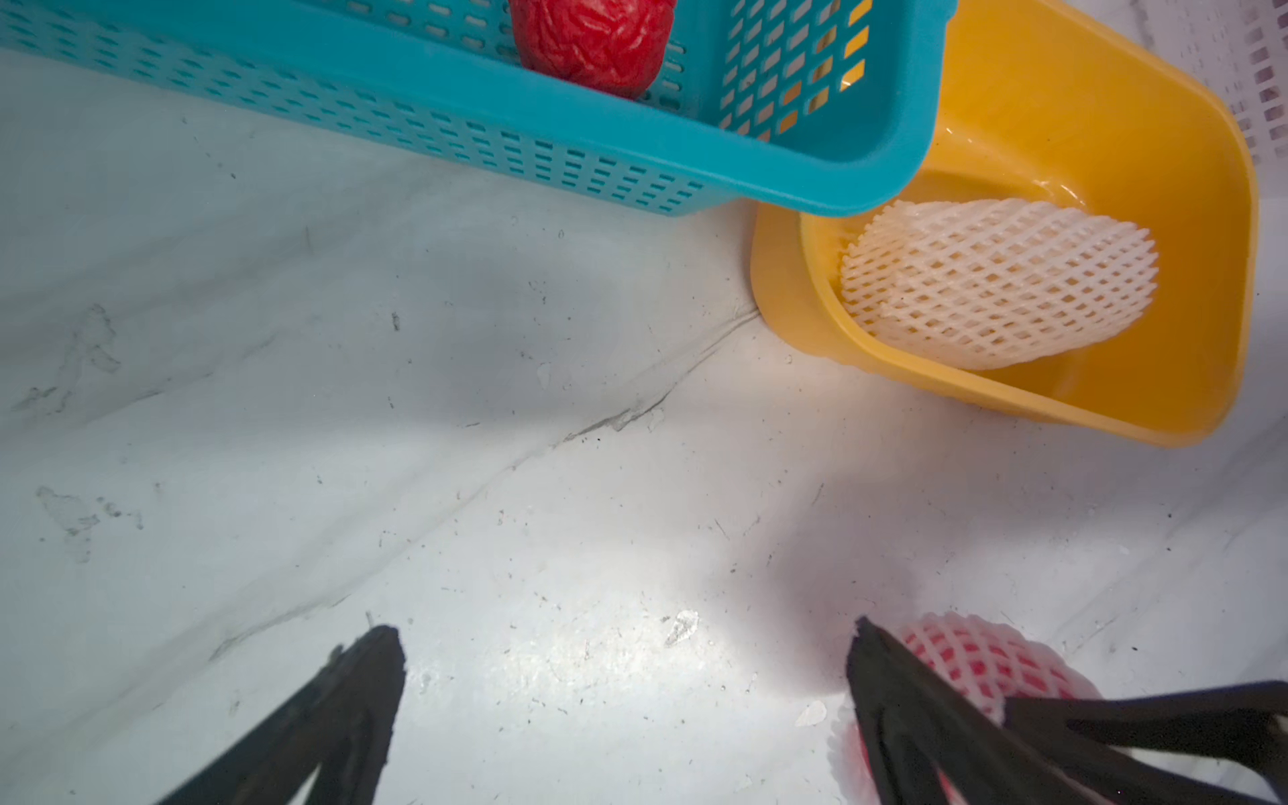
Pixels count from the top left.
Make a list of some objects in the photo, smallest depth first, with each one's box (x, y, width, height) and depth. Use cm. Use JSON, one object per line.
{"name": "teal plastic basket", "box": [0, 0, 955, 216], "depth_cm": 14.9}
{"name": "red fruit", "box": [511, 0, 165, 99], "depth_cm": 16.3}
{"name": "white foam net", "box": [841, 199, 316, 171], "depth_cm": 20.0}

